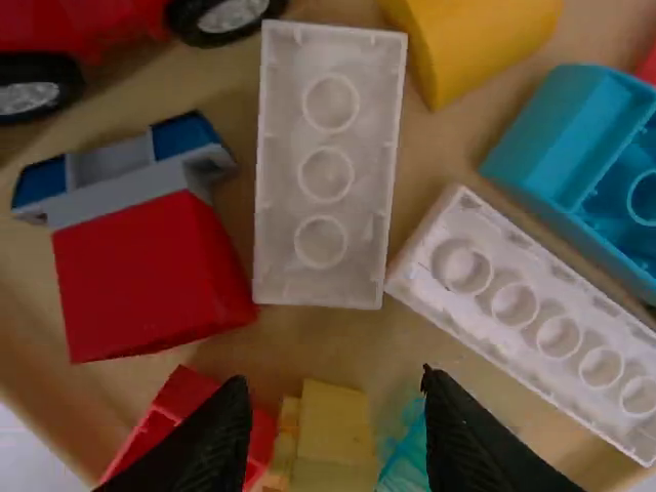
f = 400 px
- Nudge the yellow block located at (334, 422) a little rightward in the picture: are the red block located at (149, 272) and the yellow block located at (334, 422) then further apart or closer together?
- Further apart.
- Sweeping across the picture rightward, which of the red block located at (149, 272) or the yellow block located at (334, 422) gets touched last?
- The yellow block.
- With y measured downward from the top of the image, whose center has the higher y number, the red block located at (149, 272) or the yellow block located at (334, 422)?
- The yellow block.
